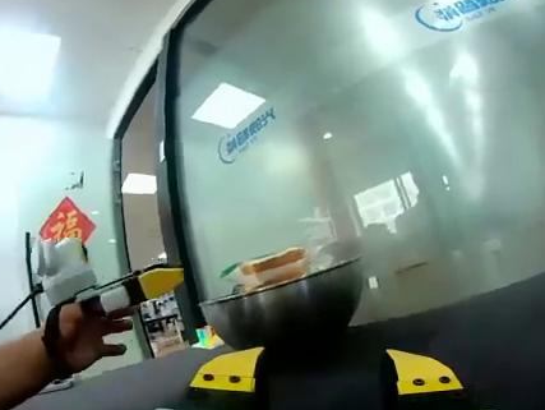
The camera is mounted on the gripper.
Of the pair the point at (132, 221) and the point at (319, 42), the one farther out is the point at (132, 221).
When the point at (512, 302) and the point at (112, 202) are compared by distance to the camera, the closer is the point at (512, 302).
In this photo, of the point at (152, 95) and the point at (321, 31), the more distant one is the point at (152, 95).
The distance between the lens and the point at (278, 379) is 286 millimeters.
